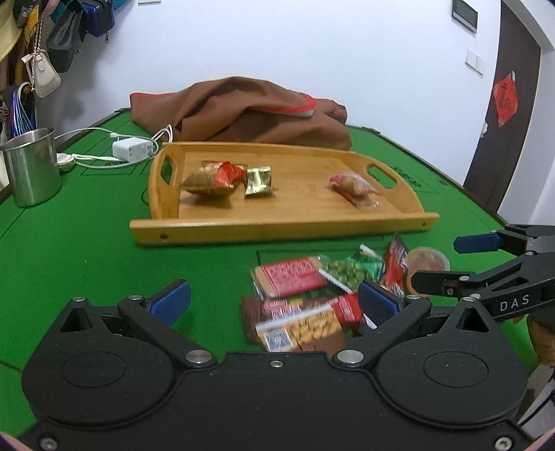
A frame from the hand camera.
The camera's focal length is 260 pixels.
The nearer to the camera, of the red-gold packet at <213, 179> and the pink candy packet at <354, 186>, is the red-gold packet.
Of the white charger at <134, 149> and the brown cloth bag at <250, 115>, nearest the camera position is the white charger.
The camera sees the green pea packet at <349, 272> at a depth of 20.7 centimetres.
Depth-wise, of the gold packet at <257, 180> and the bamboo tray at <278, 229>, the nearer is the bamboo tray.
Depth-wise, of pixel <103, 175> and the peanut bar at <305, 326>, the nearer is the peanut bar at <305, 326>.
